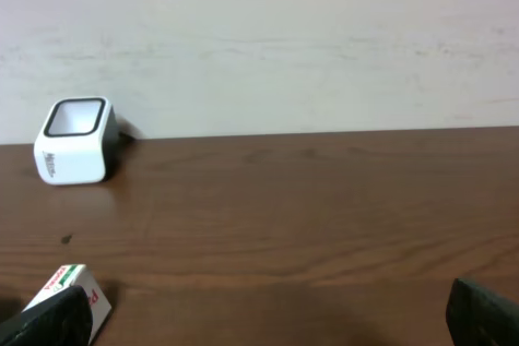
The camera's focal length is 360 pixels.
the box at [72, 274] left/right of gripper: left
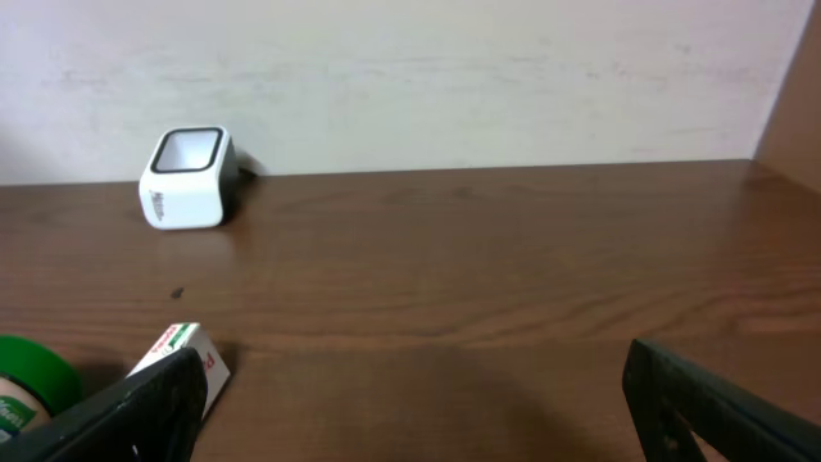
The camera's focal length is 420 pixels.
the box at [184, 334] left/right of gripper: left
